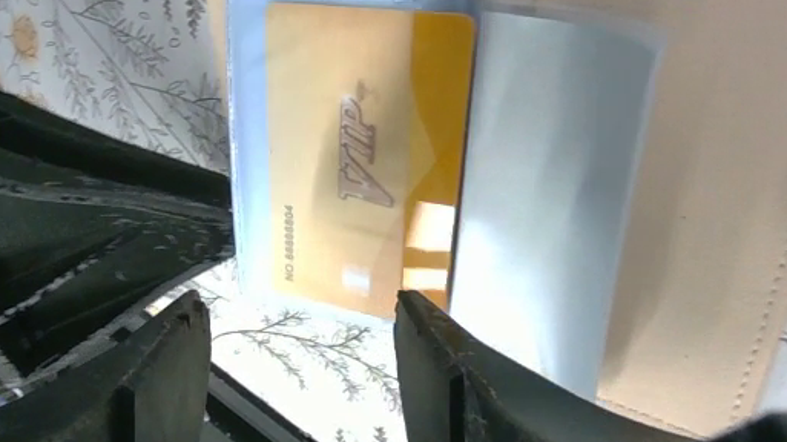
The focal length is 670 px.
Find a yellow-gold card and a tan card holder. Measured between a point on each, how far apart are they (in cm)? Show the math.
Yellow-gold card: pixel (368, 66), depth ≈ 16.4 cm
Tan card holder: pixel (740, 243), depth ≈ 13.9 cm
Difference across the image ≈ 8.7 cm
Depth difference = 16.4 - 13.9 = 2.5 cm
Distance = sqrt(difference across the image^2 + depth difference^2) = sqrt(8.7^2 + 2.5^2) = 9.1 cm
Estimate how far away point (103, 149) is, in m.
0.203
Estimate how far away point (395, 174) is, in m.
0.172
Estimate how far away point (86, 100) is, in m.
0.273
